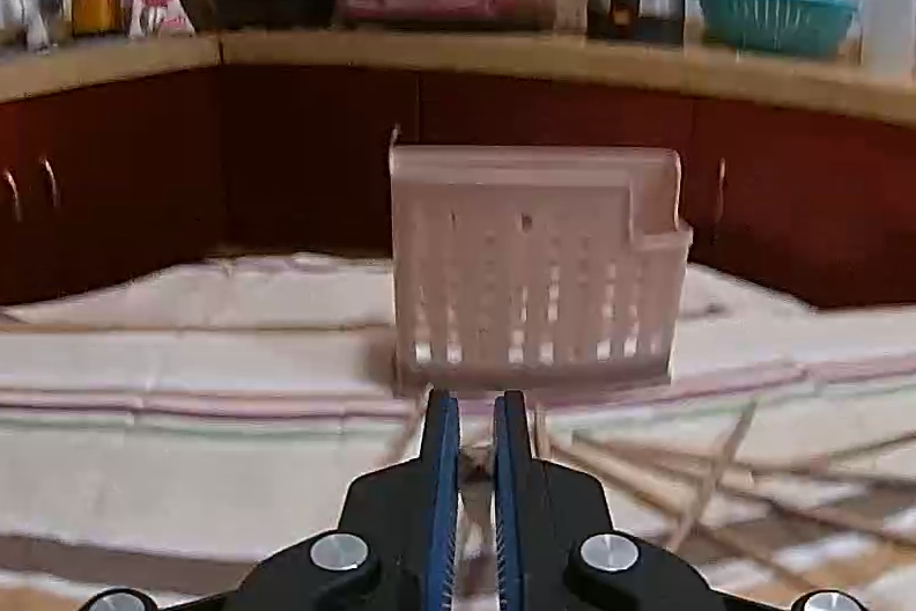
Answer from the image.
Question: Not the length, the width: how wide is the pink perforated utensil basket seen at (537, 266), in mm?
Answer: 179 millimetres

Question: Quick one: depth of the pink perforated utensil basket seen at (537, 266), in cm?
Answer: 41.6 centimetres

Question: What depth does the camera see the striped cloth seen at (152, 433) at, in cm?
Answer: 38.2 centimetres

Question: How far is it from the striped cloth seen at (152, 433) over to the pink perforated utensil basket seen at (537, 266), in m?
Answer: 0.251 metres

